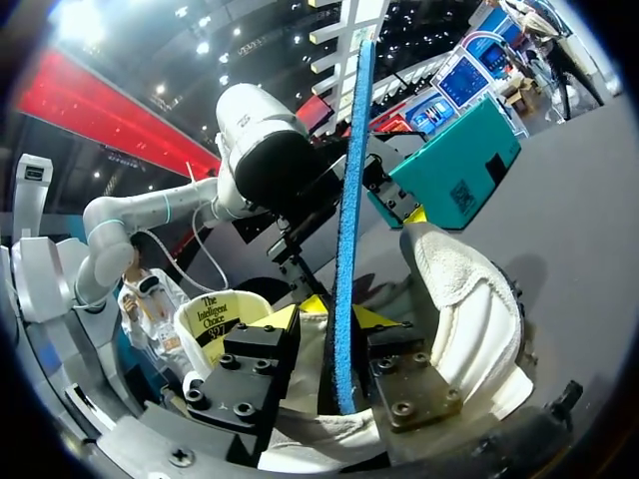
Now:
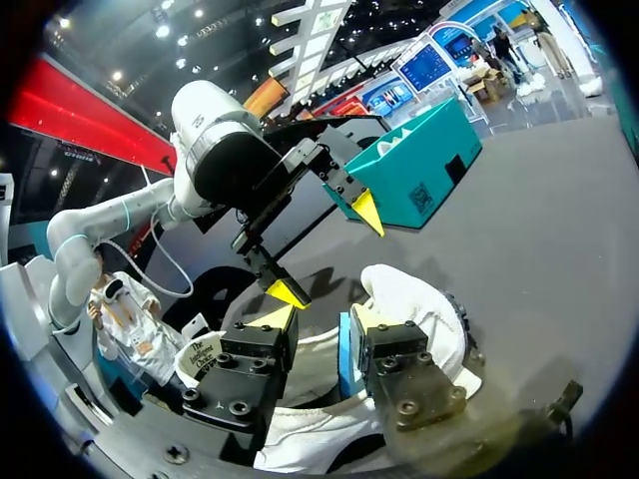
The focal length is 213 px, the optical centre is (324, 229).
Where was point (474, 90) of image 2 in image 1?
[512, 101]
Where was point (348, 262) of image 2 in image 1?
[390, 268]
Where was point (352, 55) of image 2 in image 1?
[392, 72]
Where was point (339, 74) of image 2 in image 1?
[381, 92]
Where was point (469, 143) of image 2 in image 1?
[508, 142]
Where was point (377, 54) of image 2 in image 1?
[416, 70]
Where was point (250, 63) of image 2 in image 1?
[292, 81]
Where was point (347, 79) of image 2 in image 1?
[390, 97]
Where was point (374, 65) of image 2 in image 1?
[415, 82]
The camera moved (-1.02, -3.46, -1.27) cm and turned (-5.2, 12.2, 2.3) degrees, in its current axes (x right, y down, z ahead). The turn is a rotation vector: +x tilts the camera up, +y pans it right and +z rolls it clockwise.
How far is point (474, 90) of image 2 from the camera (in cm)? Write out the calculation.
Same point in image 1: (512, 101)
Lens distortion: too large to triangulate
Depth by eye ≈ 263.7 cm
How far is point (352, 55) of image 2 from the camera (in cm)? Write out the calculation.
Same point in image 1: (392, 72)
Lens distortion: too large to triangulate
Depth by eye ≈ 553.7 cm
